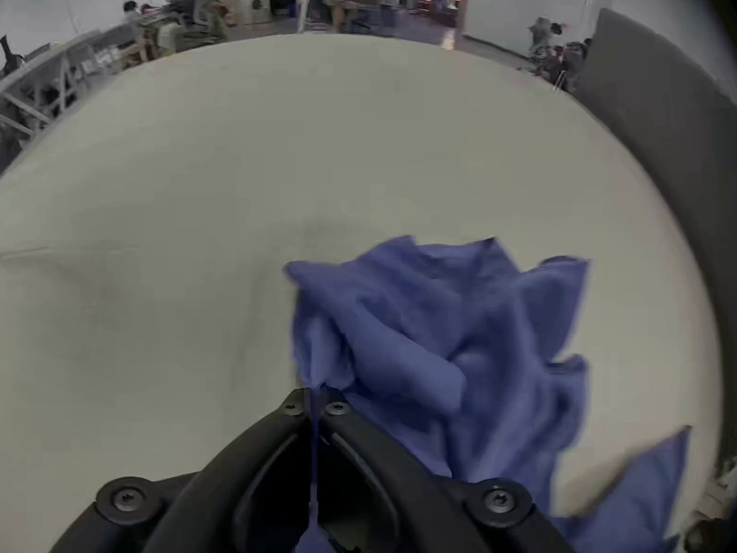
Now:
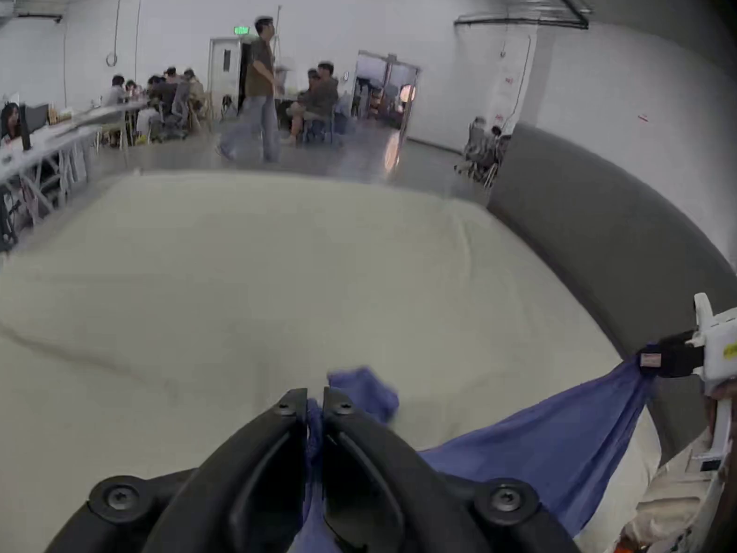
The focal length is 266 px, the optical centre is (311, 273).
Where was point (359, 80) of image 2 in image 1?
out of view
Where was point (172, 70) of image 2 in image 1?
out of view
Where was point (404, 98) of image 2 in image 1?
out of view
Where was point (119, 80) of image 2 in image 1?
[131, 5]
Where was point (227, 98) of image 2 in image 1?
[256, 1]
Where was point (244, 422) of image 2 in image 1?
[228, 349]
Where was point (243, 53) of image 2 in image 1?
out of view
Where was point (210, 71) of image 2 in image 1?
out of view
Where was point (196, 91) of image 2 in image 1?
out of view
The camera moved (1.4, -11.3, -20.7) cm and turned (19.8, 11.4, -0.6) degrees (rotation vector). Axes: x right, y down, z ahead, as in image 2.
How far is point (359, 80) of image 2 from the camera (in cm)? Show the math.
Match in image 1: out of view, so can't triangulate
Depth by eye ≈ 547.0 cm
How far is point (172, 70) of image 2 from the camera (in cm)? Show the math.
Match in image 1: out of view, so can't triangulate
Depth by eye ≈ 401.2 cm
